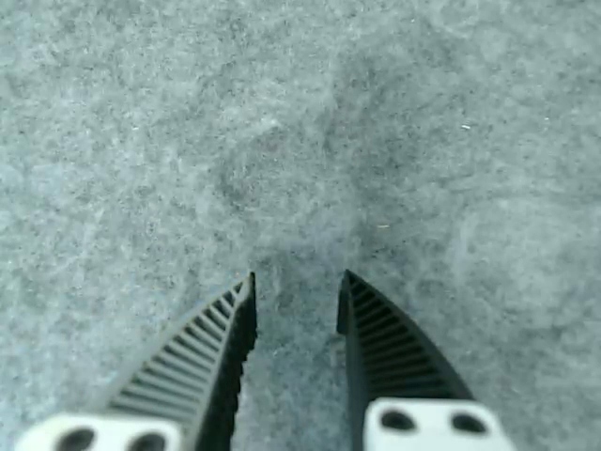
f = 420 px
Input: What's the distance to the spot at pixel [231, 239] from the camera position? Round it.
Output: It's about 16 cm away.
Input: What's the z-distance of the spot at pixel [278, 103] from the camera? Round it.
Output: 16 cm or so.
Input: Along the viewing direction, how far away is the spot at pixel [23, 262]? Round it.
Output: Close to 16 cm.
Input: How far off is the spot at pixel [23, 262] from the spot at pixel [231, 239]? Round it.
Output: Around 8 cm, point to point.
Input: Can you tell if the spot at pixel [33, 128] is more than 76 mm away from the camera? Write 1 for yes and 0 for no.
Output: 1
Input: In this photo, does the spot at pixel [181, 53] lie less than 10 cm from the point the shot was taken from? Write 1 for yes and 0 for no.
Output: 0
